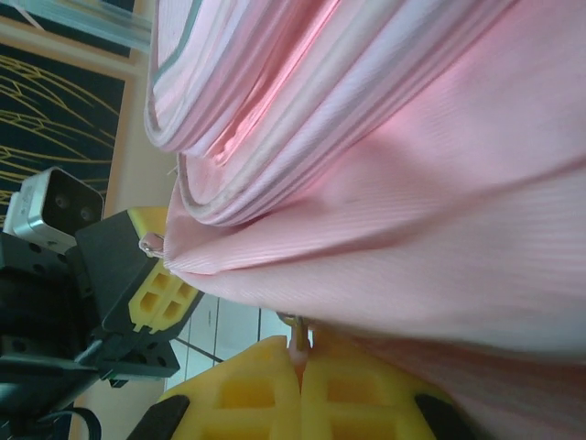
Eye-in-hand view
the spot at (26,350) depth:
14.6 cm
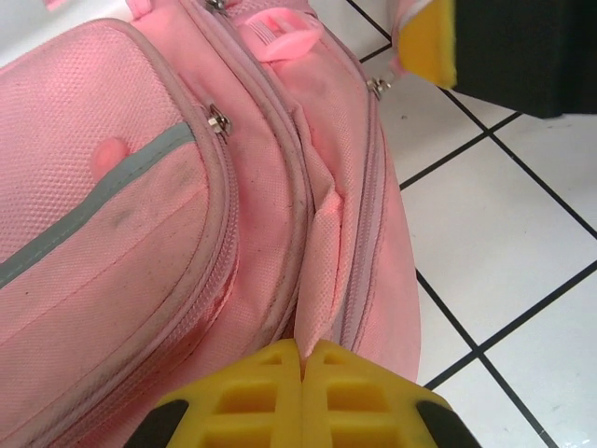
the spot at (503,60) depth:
12.0 cm
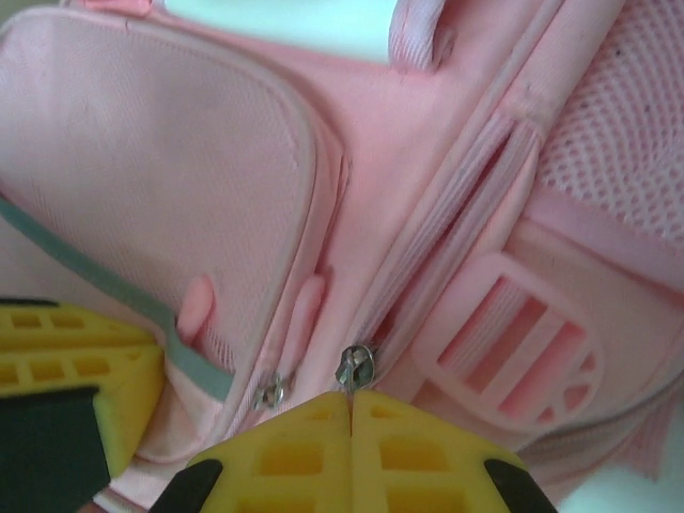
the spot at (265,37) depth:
13.2 cm
